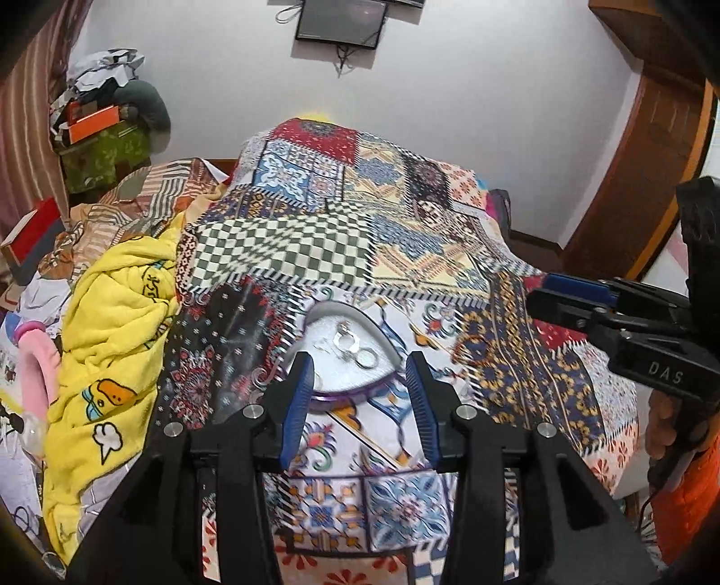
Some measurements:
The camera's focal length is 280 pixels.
Give me the range from the camera to the spot at pixel [443, 370]. In centimeters, please. Answer: About 27.3 cm.
From the camera, how far is the spot at pixel [125, 238]? In centimeters, please. Answer: Maybe 48.7 cm.
i need the depth for the spot at pixel [391, 420]
In centimeters, please. Answer: Depth: 21.2 cm.
Judging from the image, how far is the spot at pixel [443, 370] from the spot at pixel [391, 420]? In centimeters, please. Answer: It's about 9.0 cm.
The spot at pixel [198, 160] or the spot at pixel [330, 150]: which one is nearer the camera? Answer: The spot at pixel [330, 150] is closer.
What's the depth to the spot at pixel [372, 64]? In centimeters, please. Answer: It's 102.9 cm away.
How far does the camera sit from the spot at pixel [503, 111]? In centimeters, please. Answer: It's about 119.8 cm away.
